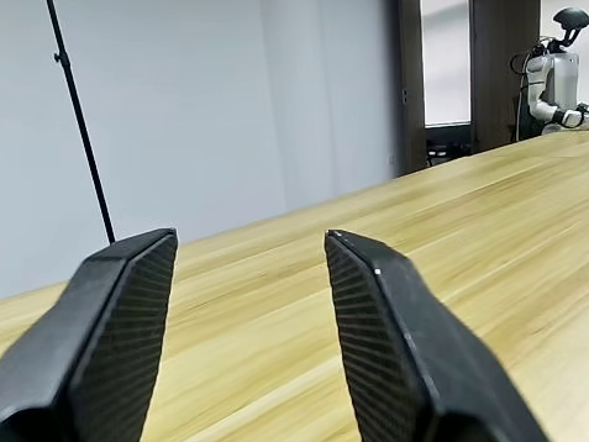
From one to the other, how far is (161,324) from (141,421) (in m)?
0.020

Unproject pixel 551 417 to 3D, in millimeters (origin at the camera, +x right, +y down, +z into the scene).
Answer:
(206, 159, 320)

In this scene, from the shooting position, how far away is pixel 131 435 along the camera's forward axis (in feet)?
0.222

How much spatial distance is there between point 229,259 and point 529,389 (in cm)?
51.3

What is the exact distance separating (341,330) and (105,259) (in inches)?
2.13

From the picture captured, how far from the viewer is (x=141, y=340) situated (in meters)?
0.071

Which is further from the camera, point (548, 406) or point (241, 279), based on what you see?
point (241, 279)

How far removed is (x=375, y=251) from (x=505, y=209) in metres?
0.820

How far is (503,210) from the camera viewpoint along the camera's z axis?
78.4 centimetres

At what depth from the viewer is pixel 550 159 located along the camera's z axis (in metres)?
1.244

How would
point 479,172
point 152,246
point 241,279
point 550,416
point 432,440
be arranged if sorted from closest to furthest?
point 432,440 < point 152,246 < point 550,416 < point 241,279 < point 479,172

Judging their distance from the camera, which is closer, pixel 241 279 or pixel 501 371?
pixel 501 371

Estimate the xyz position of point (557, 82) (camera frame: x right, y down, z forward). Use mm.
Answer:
(1296, -688, 1967)

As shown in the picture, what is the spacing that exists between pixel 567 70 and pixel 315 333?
219.9cm

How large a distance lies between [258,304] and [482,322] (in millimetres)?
283

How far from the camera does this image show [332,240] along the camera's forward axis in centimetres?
9.2

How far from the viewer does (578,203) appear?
768 mm

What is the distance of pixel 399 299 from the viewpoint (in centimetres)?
6.5

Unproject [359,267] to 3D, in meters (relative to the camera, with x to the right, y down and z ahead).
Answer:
(0.013, 0.009, 0.074)

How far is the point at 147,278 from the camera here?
75mm

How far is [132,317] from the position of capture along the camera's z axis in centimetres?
6.7

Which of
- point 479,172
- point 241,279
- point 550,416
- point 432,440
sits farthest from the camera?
point 479,172

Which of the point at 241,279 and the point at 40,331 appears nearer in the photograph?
the point at 40,331
